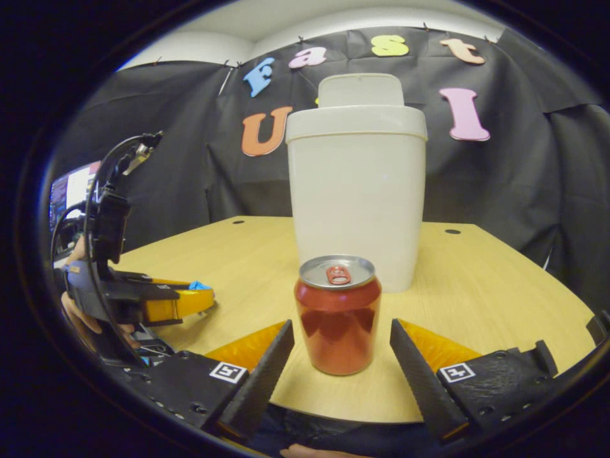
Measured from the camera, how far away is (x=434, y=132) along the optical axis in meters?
0.561

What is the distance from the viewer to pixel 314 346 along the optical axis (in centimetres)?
13.7

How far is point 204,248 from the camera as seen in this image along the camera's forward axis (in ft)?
1.861

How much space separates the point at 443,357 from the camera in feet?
0.221

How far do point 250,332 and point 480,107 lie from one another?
1.017m

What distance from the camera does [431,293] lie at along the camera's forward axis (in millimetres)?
249

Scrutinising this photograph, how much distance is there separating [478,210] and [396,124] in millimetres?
650

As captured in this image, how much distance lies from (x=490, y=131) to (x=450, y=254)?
614mm

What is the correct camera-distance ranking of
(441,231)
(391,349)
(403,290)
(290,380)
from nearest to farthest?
1. (290,380)
2. (391,349)
3. (403,290)
4. (441,231)

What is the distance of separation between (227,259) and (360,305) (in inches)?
16.35

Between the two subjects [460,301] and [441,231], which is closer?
[460,301]

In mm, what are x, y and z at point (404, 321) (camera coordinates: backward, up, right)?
(-120, -78, 70)

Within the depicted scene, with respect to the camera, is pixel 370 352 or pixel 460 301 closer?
pixel 370 352

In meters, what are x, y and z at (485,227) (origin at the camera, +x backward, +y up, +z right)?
(-0.549, 0.016, 0.692)

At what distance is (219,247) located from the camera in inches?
22.27

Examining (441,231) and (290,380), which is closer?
(290,380)

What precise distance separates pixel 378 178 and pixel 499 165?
0.690 m

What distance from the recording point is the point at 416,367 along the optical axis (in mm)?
68

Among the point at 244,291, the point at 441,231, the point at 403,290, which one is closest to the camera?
the point at 403,290

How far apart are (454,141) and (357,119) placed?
0.600m

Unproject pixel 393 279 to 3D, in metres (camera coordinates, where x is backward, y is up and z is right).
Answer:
(-0.271, -0.086, 0.130)

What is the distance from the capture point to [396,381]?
0.116 metres

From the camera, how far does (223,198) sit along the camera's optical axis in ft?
3.588
